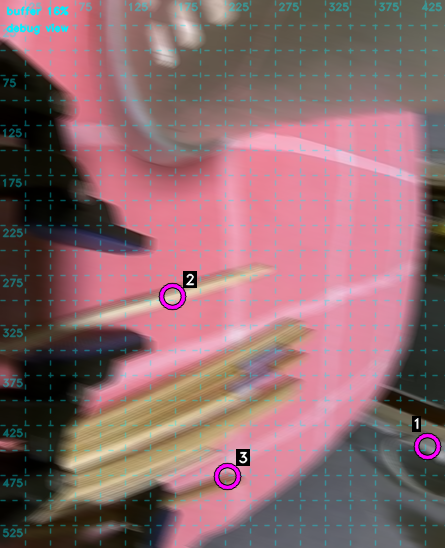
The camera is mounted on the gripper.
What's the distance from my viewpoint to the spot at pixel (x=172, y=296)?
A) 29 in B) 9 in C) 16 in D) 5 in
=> D)
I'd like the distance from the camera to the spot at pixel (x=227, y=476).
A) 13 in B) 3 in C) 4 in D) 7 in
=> D)
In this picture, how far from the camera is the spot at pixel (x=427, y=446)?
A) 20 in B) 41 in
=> A)
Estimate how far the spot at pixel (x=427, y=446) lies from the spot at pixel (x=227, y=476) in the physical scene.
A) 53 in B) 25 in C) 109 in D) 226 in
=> B)
